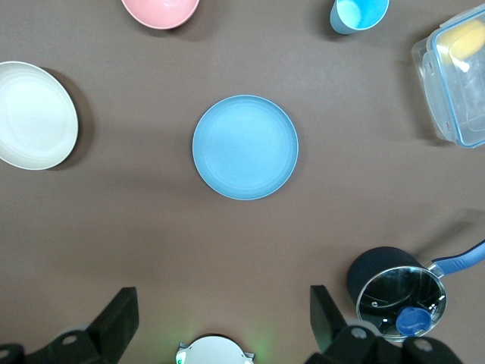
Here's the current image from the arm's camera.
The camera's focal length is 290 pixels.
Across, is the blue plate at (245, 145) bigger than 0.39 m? nope
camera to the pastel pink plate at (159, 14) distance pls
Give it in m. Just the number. 0.504
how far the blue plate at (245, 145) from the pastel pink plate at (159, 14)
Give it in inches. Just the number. 10.8
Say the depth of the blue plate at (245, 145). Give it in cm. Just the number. 57.1
